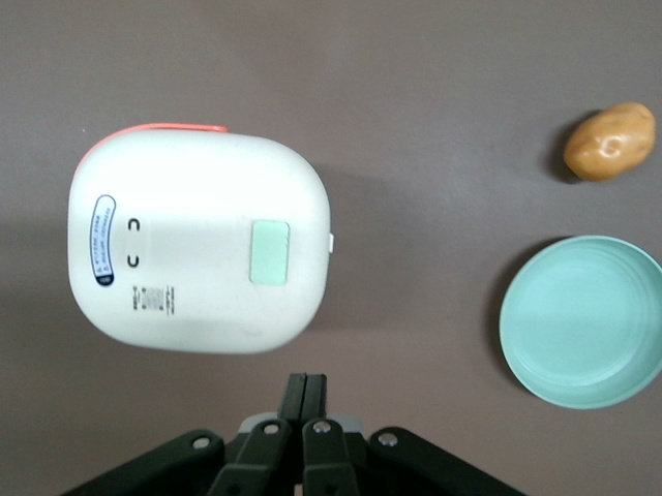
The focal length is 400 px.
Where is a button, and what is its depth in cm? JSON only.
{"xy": [270, 243], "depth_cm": 27.2}
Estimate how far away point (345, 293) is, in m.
0.46
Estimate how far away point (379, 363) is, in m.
0.47
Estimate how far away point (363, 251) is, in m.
0.46
